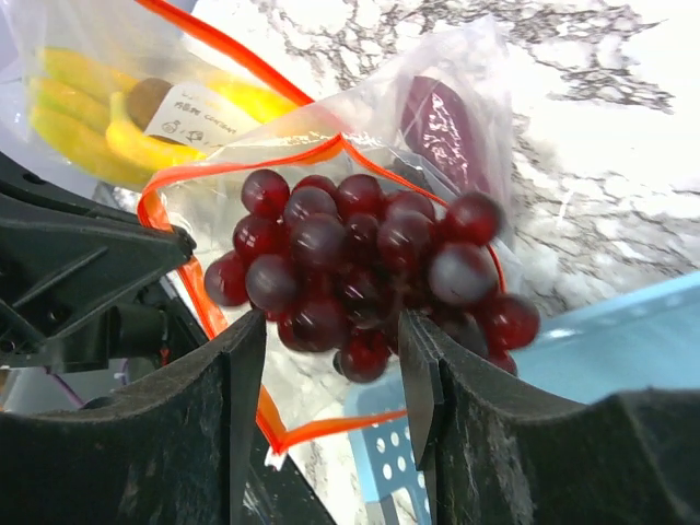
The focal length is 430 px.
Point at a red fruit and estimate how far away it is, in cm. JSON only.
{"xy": [266, 190], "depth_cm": 17.0}
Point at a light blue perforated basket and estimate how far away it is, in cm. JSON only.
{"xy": [632, 341], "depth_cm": 24.4}
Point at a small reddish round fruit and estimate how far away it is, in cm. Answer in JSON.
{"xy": [475, 218], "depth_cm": 15.8}
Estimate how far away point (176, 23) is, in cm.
26.0
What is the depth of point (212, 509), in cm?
8.8
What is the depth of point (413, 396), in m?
0.120
